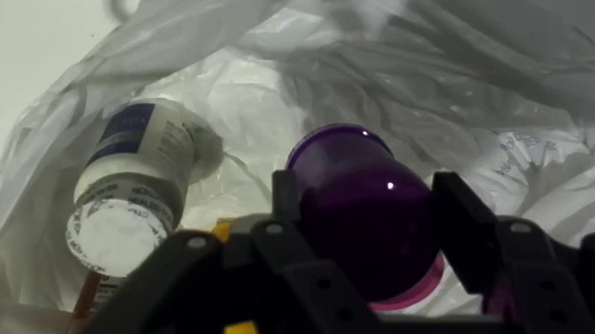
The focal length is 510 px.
Looking at the white bottle, how wide is it? Report lengths in cm. Just the number.
4.6

camera to the white bottle distance pls
Report lengths in cm. Just the number.
20.1

